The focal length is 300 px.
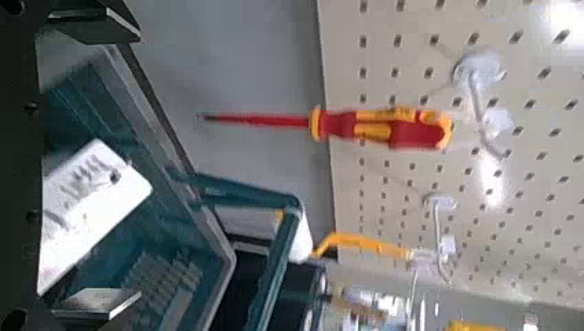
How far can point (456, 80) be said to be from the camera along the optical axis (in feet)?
0.860

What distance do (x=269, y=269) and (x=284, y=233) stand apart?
0.098 feet

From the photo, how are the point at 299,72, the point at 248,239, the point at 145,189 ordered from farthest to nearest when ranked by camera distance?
1. the point at 248,239
2. the point at 299,72
3. the point at 145,189

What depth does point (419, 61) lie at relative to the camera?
261mm

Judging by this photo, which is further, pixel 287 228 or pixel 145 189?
pixel 145 189

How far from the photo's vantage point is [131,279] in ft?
1.180

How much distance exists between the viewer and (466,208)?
0.370 metres

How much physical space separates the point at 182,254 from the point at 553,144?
42.8 centimetres

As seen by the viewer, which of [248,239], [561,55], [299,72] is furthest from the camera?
[248,239]

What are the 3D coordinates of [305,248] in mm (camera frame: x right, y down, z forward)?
(14, 99, 370)

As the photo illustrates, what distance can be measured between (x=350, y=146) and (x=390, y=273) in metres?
0.301

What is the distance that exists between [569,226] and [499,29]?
26.3 centimetres

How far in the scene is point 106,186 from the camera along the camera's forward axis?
27.3 centimetres

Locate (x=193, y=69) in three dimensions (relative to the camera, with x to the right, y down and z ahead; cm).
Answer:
(-12.7, -12.6, 37.6)

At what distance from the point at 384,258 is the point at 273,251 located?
0.340m

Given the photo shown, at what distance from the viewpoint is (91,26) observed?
0.106 meters

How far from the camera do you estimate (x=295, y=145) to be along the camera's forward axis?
41.5cm

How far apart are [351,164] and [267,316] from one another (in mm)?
220

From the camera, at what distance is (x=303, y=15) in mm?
288

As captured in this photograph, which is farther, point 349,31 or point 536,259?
point 536,259

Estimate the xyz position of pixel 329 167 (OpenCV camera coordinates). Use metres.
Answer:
(0.051, -0.002, 0.426)

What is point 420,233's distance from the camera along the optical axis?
429 mm

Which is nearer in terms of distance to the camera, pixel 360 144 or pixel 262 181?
pixel 360 144
